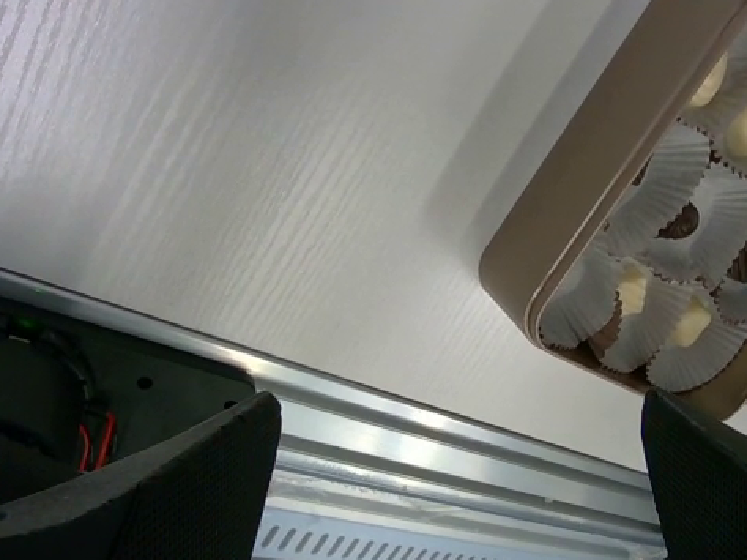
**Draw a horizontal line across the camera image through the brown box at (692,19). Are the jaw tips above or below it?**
below

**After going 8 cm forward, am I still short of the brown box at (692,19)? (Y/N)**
Y

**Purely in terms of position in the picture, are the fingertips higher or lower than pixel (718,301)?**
lower

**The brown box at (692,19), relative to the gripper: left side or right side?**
right

